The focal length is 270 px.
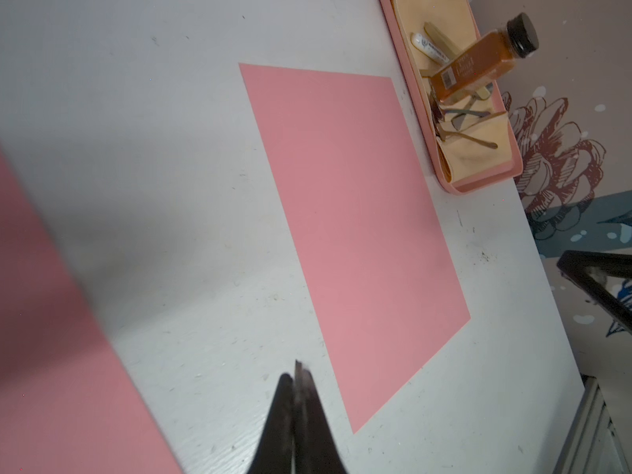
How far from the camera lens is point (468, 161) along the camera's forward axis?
396 mm

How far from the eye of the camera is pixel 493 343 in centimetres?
36.1

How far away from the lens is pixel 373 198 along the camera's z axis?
0.919ft

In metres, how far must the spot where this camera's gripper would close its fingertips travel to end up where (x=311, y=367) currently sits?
0.118

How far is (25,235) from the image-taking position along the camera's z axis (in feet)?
0.403

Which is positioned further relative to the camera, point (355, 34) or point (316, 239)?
point (355, 34)

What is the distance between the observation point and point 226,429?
163mm

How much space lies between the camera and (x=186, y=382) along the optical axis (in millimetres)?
154

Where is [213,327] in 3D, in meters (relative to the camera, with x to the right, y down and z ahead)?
(-0.067, 0.055, 0.169)

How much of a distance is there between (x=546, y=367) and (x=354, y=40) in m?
0.512

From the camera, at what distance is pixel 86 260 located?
0.445ft

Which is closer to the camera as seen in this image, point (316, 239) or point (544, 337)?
point (316, 239)

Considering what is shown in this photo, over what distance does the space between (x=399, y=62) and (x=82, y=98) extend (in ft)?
1.175

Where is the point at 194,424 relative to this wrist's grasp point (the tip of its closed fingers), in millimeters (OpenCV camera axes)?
(-64, 55, 57)

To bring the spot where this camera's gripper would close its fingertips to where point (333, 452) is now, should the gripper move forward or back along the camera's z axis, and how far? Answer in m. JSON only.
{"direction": "back", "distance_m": 0.032}

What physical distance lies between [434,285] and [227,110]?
272 millimetres

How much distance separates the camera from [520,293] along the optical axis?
1.423ft

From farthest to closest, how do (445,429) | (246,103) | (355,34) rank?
(355,34), (445,429), (246,103)

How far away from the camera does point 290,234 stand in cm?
21.5

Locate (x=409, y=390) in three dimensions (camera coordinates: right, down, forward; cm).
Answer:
(8.6, 13.4, 26.0)

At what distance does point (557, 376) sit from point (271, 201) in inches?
20.68

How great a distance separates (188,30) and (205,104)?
0.190ft

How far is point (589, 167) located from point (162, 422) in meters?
0.661

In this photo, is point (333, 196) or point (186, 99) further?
point (333, 196)

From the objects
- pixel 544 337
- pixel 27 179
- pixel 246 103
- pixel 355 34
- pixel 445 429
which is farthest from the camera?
pixel 544 337

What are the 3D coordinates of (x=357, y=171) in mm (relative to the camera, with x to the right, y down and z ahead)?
(41, -62, 275)

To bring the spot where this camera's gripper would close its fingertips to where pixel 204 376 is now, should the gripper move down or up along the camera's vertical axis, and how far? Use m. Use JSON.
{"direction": "down", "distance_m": 0.032}
